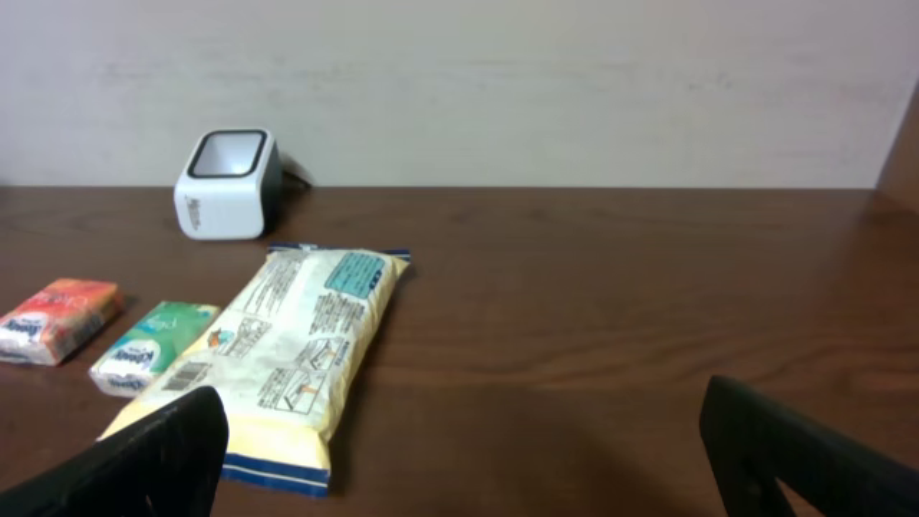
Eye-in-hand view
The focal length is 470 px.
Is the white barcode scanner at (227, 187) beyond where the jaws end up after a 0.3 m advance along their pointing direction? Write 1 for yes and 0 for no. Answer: 1
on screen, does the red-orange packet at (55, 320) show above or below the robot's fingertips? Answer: above
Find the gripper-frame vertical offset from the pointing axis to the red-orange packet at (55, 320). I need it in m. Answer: 0.108 m down
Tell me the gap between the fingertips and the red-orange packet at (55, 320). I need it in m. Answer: 0.372 m
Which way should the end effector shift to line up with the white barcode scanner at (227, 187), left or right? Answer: left
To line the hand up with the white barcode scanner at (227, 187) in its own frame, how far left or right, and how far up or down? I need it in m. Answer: 0.231 m left and 0.059 m down
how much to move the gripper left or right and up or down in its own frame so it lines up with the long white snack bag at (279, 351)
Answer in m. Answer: 0.113 m left and 0.105 m down
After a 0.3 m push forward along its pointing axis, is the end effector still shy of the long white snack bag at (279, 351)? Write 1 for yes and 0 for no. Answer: 0
